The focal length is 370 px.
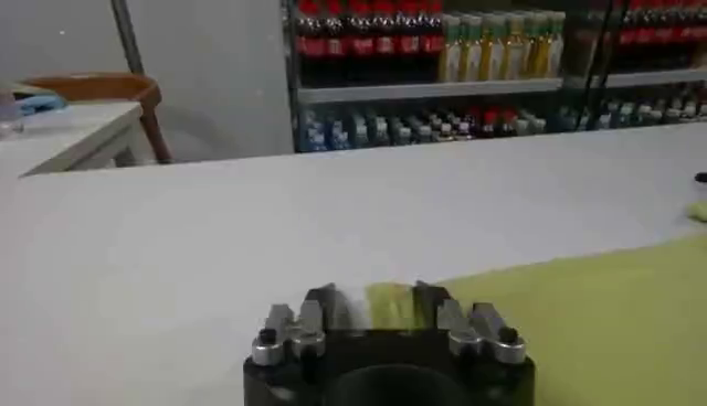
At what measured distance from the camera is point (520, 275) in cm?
24.0

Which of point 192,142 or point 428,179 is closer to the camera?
point 428,179

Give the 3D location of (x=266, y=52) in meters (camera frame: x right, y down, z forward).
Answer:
(-0.371, -0.656, 1.535)

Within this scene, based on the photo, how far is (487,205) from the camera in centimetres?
32.7

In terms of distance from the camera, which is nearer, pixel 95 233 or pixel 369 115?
pixel 95 233

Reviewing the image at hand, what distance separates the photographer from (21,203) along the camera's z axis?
1.150ft

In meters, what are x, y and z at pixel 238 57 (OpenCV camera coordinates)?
(-0.493, -0.633, 1.535)

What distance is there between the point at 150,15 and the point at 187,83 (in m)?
0.27

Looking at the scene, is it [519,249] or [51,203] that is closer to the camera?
[519,249]

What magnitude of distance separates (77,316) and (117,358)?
5.2 cm

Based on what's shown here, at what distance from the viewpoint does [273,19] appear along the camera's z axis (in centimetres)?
147.4

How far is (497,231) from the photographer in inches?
11.43

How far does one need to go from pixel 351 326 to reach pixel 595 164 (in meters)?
0.35

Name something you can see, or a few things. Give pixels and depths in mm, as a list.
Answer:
- shirt [597, 319]: 205 mm

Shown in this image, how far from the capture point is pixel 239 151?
1.73 metres

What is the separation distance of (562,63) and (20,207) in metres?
1.43

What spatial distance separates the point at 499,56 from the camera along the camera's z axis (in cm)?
116.4

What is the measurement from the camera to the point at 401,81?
1.15 meters
